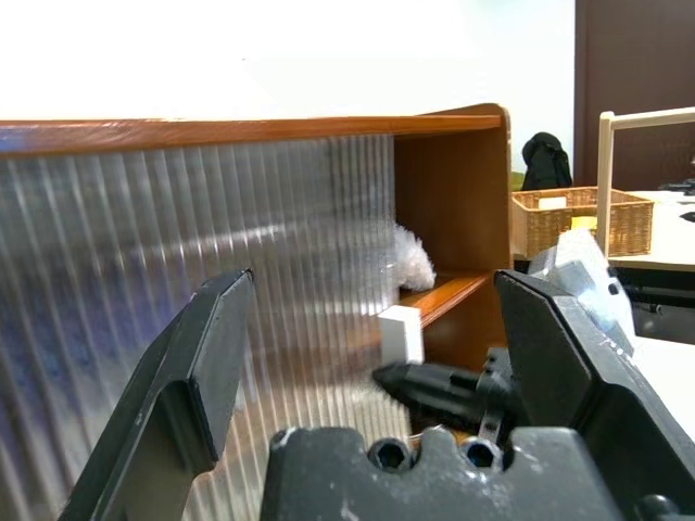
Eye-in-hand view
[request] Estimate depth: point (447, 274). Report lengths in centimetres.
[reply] 43.9cm
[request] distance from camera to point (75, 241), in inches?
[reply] 6.8in
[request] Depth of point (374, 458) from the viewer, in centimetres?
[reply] 6.3cm
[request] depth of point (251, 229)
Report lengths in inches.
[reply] 9.6in
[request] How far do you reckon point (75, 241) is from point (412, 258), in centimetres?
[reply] 26.4cm
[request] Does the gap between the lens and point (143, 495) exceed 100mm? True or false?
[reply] false
